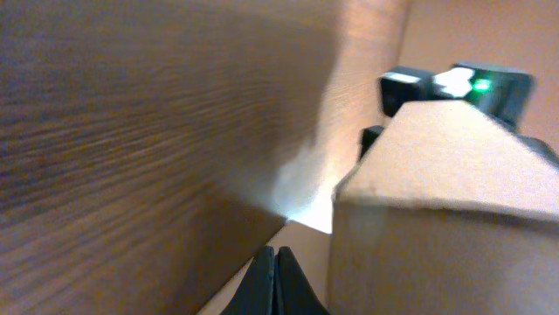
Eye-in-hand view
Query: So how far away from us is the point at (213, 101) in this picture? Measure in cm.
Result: 14.5 cm
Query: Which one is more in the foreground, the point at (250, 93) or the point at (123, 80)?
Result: the point at (123, 80)
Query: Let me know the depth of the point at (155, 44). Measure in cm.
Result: 10.7 cm
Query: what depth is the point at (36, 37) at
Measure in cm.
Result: 7.5 cm
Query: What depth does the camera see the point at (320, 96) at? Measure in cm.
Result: 29.2 cm
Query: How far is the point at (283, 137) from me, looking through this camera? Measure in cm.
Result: 23.3 cm
